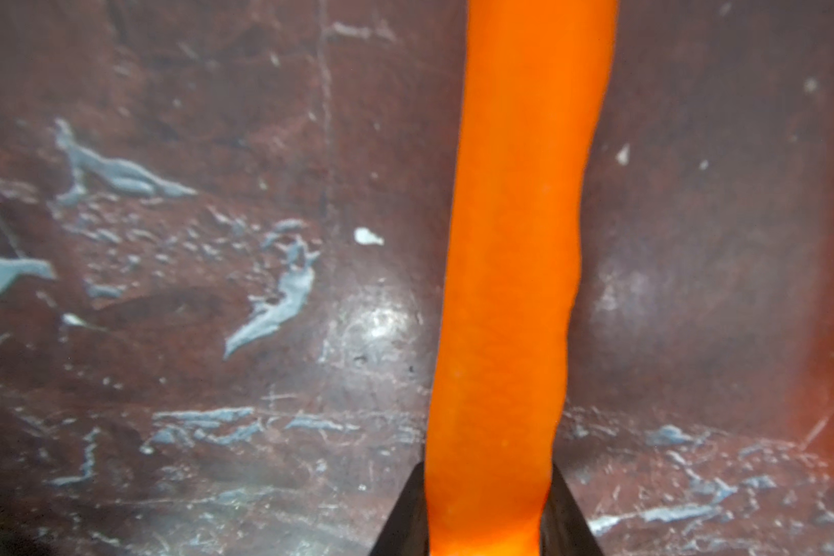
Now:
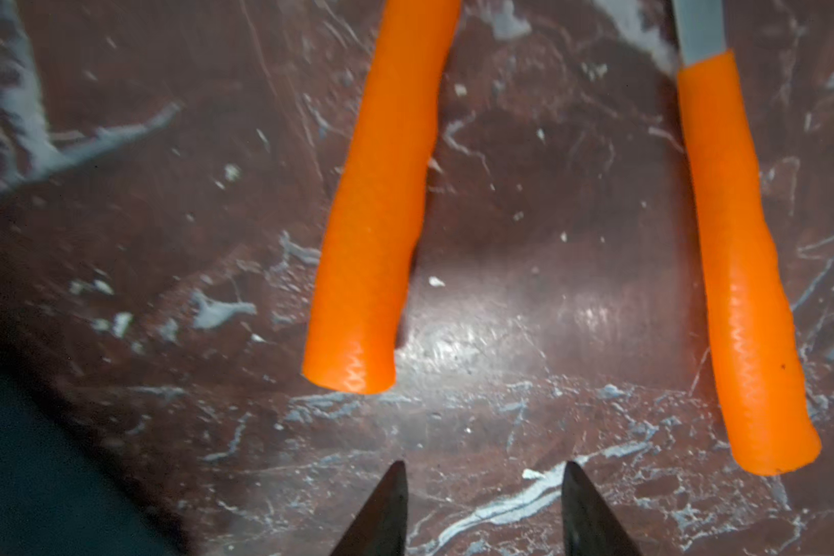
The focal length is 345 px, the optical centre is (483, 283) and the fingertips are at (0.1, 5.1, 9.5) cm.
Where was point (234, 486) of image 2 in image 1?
[106, 517]
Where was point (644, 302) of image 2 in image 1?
[760, 297]
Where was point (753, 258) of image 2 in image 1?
out of view
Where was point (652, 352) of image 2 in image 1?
[754, 381]
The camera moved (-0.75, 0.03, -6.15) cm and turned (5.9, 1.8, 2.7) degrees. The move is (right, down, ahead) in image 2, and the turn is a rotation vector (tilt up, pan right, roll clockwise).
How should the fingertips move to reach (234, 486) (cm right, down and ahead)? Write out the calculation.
Match in image 1: (106, 517)
Lens distortion: small
Corrected for the turn = (106, 517) rotated by (-5.9, -1.8, -2.7) degrees = (61, 604)
Shift in x = 61 - 234 = -173 px
Pixels from centre = 61 - 483 = -422 px
Depth = (focal length · move right - pixels from centre · move ahead) / shift = (345 · (-0.75) - (-422) · (-6.15)) / (-173) = (-258.75 - 2595.3) / (-173) = -2854.05 / (-173) = 16.5 cm
Right of the camera ≈ -11.9 cm
Down from the camera ≈ 9.1 cm
Offset = (right, down, depth) - fingertips = (-11.9, 9.1, 16.5) - (0.1, 5.1, 9.5) = (-12.0, 4.0, 7.0) cm
If I closed now, would that point be between the fingertips? no
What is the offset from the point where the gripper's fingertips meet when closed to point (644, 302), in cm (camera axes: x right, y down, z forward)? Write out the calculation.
Match in image 1: (760, 297)
Lens distortion: small
Corrected for the turn = (760, 297) rotated by (-5.9, -1.8, -2.7) degrees = (746, 319)
Shift in x = 746 - 644 = 102 px
Pixels from centre = 746 - 483 = 263 px
Depth = (focal length · move right - pixels from centre · move ahead) / shift = (345 · (-0.75) - 263 · (-6.15)) / 102 = (-258.75 - (-1617.45)) / 102 = 1358.7 / 102 = 13.3 cm
Right of the camera = (x - centre x) · depth / focal length = (644 - 483) · 13.3 / 345 = 6.2 cm
Down from the camera = (y - centre y) · depth / focal length = (302 - 283) · 13.3 / 345 = 0.7 cm
Offset = (right, down, depth) - fingertips = (6.2, 0.7, 13.3) - (0.1, 5.1, 9.5) = (6.1, -4.4, 3.8) cm
If I closed now, would that point be between the fingertips? no
